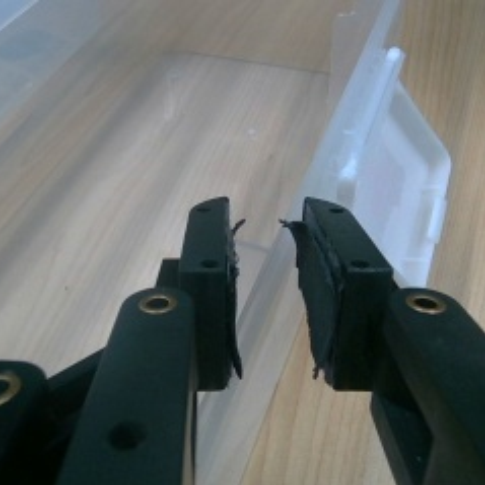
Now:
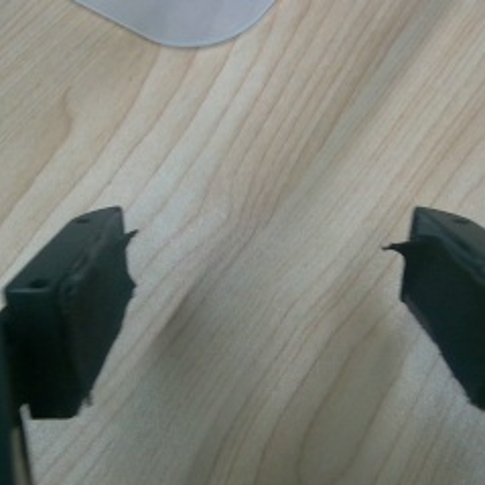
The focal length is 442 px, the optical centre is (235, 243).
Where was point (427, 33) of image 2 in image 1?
out of view
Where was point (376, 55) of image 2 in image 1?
out of view
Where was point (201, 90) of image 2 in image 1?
out of view
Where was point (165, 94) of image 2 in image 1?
out of view
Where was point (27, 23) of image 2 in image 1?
out of view
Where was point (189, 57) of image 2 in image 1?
out of view
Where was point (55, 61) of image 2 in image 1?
out of view
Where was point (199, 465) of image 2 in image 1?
out of view
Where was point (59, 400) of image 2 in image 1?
on the gripper
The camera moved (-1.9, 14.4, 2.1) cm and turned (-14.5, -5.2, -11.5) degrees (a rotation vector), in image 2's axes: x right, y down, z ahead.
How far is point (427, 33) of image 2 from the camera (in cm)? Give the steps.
Match in image 1: out of view, so can't triangulate
Depth by eye ≈ 14.7 cm
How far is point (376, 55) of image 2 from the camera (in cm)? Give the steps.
Match in image 1: out of view, so can't triangulate
Depth by eye ≈ 14.6 cm
